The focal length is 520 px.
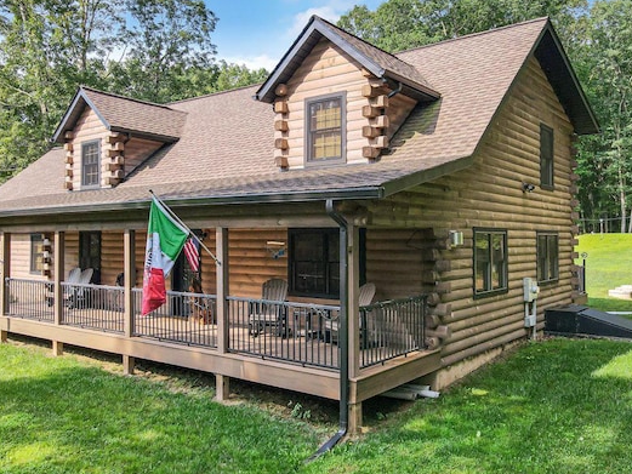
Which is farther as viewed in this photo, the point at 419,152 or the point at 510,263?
the point at 510,263

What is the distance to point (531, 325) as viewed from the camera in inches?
439

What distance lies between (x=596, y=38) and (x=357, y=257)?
39756mm

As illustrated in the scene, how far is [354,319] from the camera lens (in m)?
6.63

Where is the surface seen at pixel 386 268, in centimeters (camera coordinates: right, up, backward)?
(123, -55, -900)

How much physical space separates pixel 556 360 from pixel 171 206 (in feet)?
24.1

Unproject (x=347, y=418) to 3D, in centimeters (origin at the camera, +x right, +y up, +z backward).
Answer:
(40, -230, -654)

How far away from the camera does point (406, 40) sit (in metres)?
36.5

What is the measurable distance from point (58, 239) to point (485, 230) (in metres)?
8.88

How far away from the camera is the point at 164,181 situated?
12163 millimetres

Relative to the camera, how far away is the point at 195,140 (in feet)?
45.9

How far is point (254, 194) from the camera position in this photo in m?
7.09

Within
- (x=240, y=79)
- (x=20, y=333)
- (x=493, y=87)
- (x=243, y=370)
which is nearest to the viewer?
(x=243, y=370)

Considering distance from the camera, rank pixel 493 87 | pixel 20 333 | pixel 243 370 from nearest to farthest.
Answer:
pixel 243 370
pixel 493 87
pixel 20 333

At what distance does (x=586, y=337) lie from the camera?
11597mm

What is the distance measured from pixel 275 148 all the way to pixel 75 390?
5574mm

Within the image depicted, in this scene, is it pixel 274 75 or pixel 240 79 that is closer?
pixel 274 75

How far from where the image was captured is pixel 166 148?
47.2 ft

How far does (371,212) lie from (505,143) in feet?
16.3

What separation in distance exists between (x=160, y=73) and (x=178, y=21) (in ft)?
11.2

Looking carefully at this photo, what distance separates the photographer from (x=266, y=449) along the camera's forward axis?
6088 mm

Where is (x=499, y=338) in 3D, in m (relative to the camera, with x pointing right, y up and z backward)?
(3.58, -1.99, -10.10)
